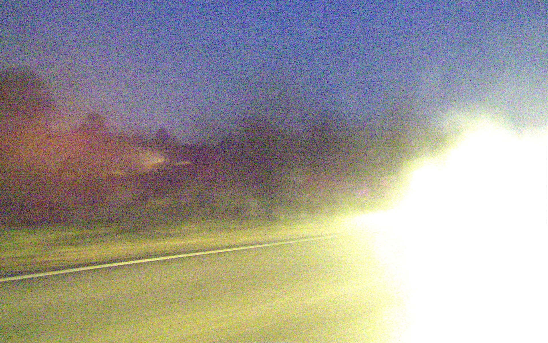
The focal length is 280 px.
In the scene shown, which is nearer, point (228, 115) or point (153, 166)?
point (153, 166)

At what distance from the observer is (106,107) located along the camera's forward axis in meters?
8.00

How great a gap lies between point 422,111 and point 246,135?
10.4 meters

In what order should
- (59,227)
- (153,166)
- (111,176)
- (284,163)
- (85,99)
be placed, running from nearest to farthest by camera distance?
(59,227) → (85,99) → (111,176) → (153,166) → (284,163)

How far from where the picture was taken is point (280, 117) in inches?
432

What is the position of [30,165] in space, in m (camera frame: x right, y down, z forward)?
(-6.72, -0.20, 7.68)

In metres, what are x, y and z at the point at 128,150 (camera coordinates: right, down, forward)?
(-4.29, -0.64, 8.18)

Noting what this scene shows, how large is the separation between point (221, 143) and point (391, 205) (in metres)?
7.76

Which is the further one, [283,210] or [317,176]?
[317,176]

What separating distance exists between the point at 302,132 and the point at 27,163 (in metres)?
9.06

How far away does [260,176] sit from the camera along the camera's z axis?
10846 millimetres

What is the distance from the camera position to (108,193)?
8.07 m

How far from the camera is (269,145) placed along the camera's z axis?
11.1 metres

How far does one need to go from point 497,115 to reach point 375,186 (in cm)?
1284

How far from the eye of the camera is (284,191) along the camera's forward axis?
10675 millimetres

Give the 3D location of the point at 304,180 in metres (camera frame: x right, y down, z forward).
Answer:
(1.11, 0.28, 11.14)

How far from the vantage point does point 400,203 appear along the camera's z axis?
12.7 m

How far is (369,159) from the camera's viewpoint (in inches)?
531

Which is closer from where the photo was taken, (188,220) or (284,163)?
(188,220)

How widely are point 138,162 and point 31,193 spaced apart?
8.44 ft

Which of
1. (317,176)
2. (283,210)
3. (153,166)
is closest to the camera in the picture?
(153,166)

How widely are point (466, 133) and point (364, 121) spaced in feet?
33.6

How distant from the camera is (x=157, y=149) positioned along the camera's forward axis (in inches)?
337
